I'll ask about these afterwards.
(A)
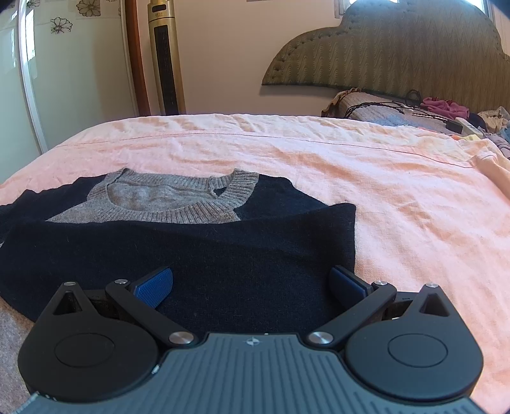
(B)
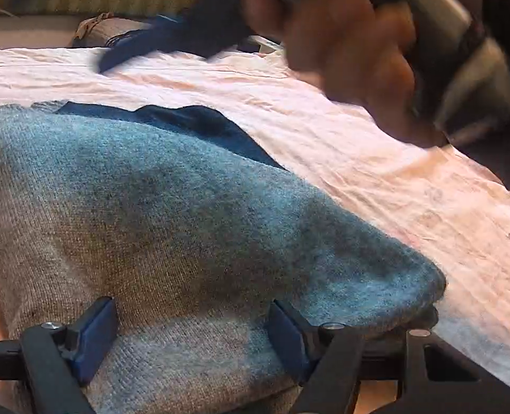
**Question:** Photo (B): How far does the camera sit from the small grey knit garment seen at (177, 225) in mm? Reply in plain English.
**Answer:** As far as I can tell, the small grey knit garment seen at (177, 225) is 170 mm from the camera.

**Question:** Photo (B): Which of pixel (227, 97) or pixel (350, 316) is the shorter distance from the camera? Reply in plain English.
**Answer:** Of pixel (227, 97) and pixel (350, 316), nearest the camera position is pixel (350, 316).

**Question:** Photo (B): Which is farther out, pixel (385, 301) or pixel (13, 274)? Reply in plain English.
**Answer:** Comparing how far pixel (385, 301) and pixel (13, 274) are from the camera, the farther is pixel (385, 301).

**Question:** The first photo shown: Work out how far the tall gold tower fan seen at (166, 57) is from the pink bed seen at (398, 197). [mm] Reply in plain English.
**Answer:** The estimated distance from the pink bed seen at (398, 197) to the tall gold tower fan seen at (166, 57) is 1128 mm.

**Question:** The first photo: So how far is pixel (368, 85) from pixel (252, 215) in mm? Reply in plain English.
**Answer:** The real-world distance between pixel (368, 85) and pixel (252, 215) is approximately 1155 mm.

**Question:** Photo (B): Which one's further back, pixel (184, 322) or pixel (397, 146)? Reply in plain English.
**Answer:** Comparing pixel (397, 146) and pixel (184, 322), the more distant object is pixel (397, 146).

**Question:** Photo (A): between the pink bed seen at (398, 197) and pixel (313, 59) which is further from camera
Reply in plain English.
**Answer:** Out of the pink bed seen at (398, 197) and pixel (313, 59), the one further from the camera is pixel (313, 59).

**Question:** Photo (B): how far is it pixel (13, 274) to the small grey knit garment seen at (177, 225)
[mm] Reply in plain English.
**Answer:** From pixel (13, 274) to the small grey knit garment seen at (177, 225) it is 73 mm.

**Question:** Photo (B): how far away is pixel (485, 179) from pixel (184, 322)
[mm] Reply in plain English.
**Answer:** The real-world distance between pixel (184, 322) and pixel (485, 179) is approximately 496 mm.

